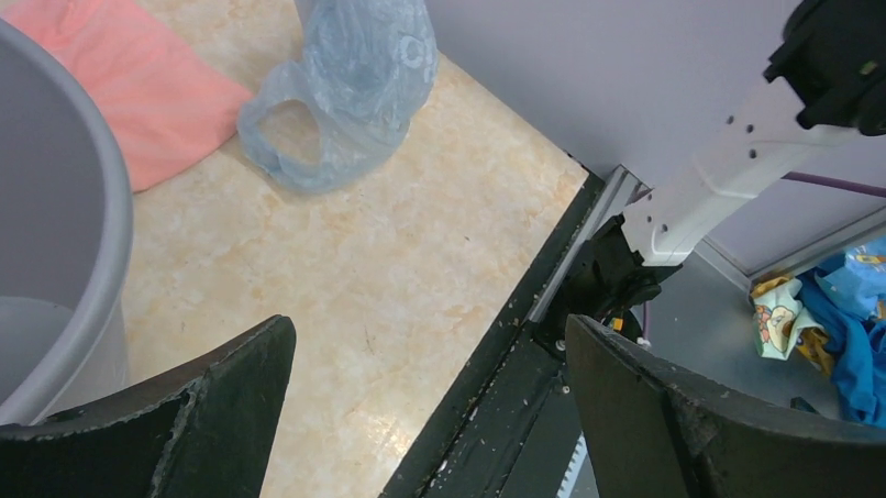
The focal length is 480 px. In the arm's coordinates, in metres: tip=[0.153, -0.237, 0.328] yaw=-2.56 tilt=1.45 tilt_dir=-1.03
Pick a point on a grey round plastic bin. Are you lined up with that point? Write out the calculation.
Grey round plastic bin: pixel (42, 195)
Where the gripper would land, going straight down: (293, 478)
Offset right in the picture ≈ -0.181 m
Offset up in the picture ≈ 0.112 m
Picture right, in the arm's axes = (cos(yaw), sin(yaw)) = (cos(-2.56), sin(-2.56)) = (-0.836, -0.549)
Picture up, in the arm's axes = (-sin(yaw), cos(yaw)) = (0.549, -0.836)
Move = offset right × picture right + offset up × picture up = -0.181 × (-0.836, -0.549) + 0.112 × (0.549, -0.836) = (0.213, 0.006) m
Goal = tip + move = (0.153, -0.237) + (0.213, 0.006) = (0.366, -0.231) m
Length of the move = √(0.213² + 0.006²) = 0.213 m
Lined up (within 0.02 m)? 0.213 ≥ 0.02, so no
